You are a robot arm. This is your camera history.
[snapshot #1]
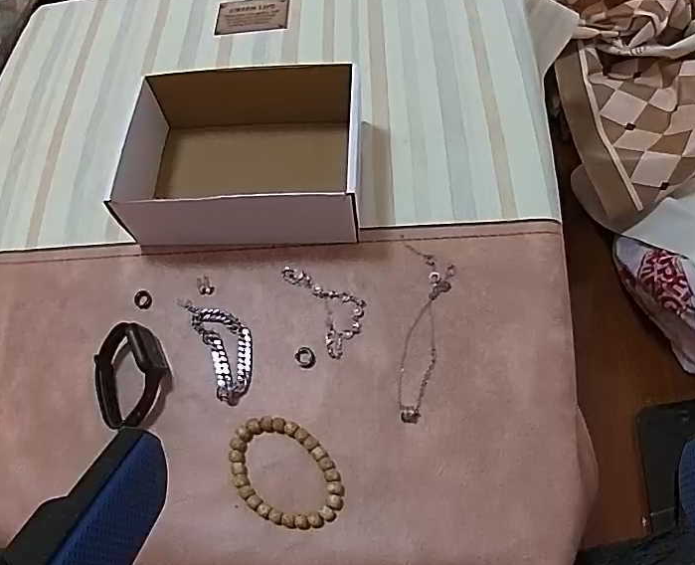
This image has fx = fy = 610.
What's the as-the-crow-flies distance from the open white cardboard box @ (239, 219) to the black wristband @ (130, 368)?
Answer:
Roughly 13.9 cm.
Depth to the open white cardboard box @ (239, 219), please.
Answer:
Roughly 42.8 cm.
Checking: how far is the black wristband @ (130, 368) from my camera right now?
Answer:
Roughly 43.7 cm.
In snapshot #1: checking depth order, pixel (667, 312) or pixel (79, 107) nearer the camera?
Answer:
Pixel (79, 107).
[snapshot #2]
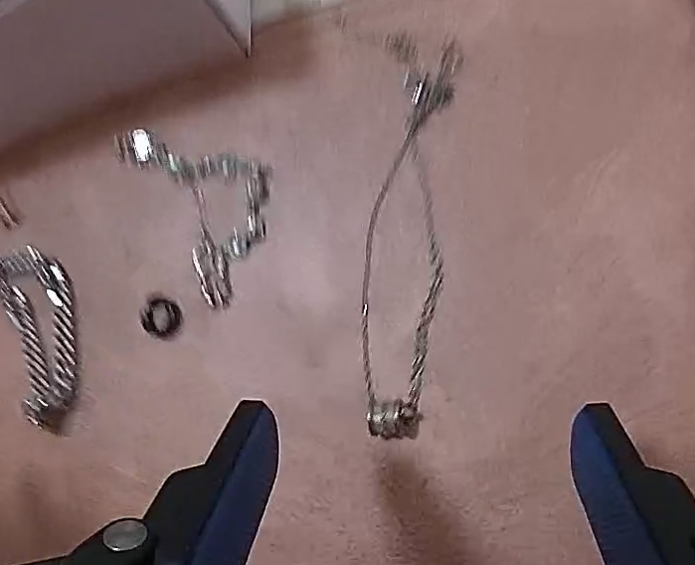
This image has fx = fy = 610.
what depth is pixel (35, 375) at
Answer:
Roughly 20.7 cm.
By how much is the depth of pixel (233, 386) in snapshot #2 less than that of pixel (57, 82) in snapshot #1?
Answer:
38.1 cm.
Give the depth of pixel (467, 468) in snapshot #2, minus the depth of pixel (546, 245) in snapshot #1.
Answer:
-29.3 cm.
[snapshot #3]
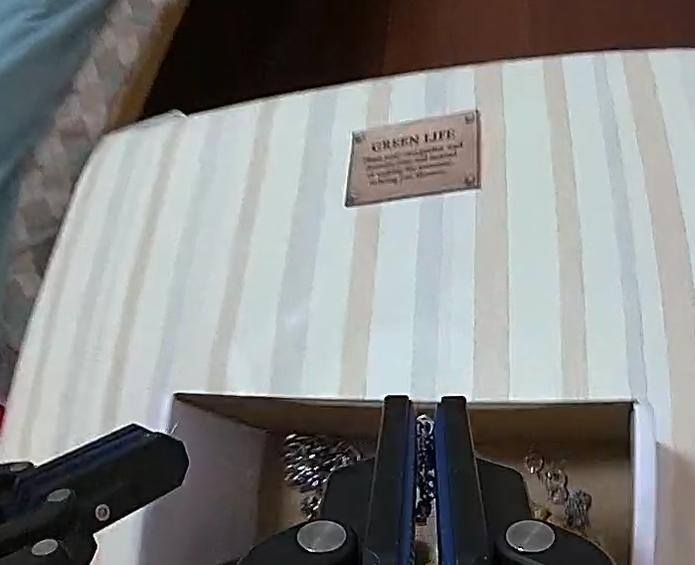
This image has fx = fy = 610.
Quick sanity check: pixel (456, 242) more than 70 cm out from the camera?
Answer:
No.
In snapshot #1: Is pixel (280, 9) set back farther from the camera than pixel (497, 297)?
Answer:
Yes.
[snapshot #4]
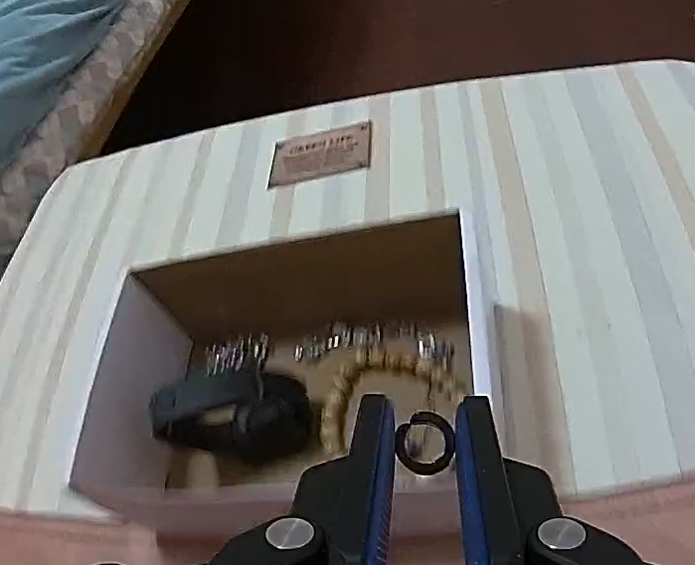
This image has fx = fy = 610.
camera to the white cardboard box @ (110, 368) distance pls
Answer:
Roughly 27.5 cm.
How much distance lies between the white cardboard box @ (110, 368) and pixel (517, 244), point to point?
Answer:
Roughly 21.9 cm.
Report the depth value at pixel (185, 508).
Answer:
Roughly 22.5 cm.
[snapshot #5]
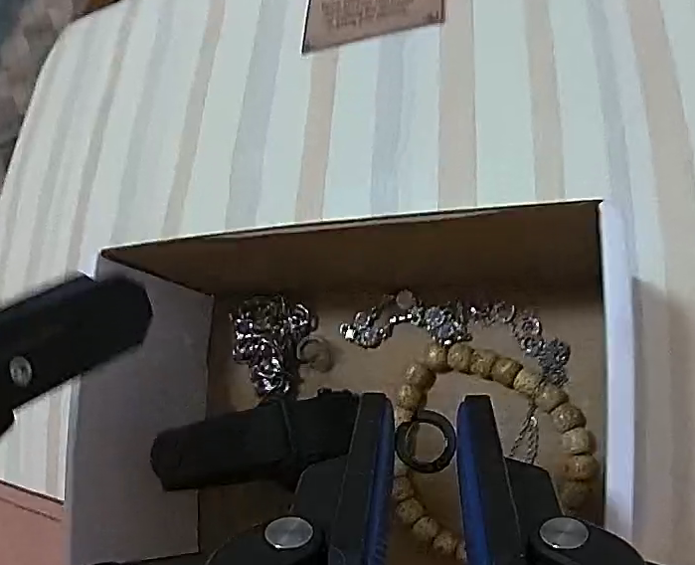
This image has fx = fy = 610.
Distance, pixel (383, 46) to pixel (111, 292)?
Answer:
Roughly 18.5 cm.
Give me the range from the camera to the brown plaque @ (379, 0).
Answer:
Roughly 27.4 cm.
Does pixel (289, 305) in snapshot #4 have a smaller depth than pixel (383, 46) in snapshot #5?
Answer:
No.
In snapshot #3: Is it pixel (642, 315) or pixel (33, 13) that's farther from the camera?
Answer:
Pixel (33, 13).
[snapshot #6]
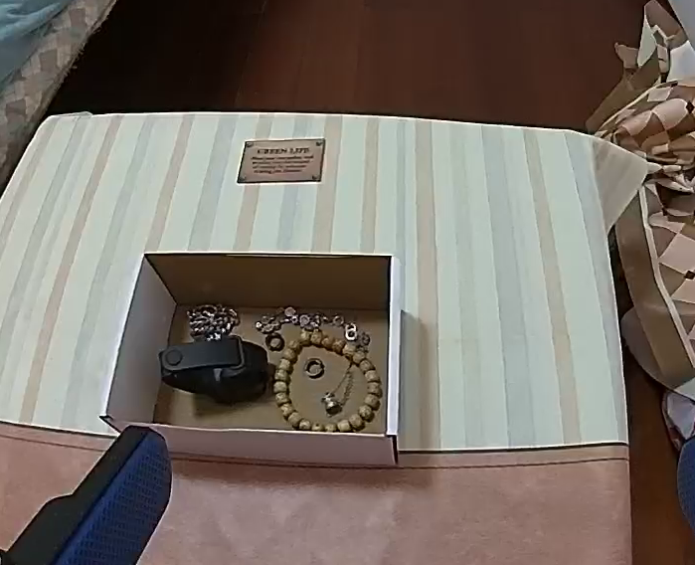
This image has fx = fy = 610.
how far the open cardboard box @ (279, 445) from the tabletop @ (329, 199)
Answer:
Roughly 22.6 cm.
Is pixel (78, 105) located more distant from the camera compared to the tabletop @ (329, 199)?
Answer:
Yes.
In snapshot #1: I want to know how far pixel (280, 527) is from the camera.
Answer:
Roughly 38.5 cm.
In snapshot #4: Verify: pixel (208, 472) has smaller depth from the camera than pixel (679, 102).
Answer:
Yes.
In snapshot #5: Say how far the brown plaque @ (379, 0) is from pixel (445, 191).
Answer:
Roughly 11.1 cm.
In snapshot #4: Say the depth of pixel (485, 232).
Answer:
Roughly 33.5 cm.
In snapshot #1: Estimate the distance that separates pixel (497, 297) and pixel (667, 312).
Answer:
Roughly 45.2 cm.
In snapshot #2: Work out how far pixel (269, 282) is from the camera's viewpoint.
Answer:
Roughly 18.7 cm.
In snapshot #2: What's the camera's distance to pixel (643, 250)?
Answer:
Roughly 15.6 cm.
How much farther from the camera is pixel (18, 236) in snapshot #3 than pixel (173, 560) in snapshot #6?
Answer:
11.9 cm.
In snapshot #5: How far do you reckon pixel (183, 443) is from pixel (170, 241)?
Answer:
Roughly 6.6 cm.
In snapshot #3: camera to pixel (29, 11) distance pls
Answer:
Roughly 47.1 cm.
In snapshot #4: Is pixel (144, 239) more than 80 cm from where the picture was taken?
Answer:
No.
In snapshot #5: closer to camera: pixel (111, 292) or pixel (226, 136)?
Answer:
Pixel (111, 292).
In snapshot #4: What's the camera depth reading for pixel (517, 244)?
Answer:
Roughly 32.3 cm.
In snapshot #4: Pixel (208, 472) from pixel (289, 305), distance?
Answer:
Roughly 9.6 cm.
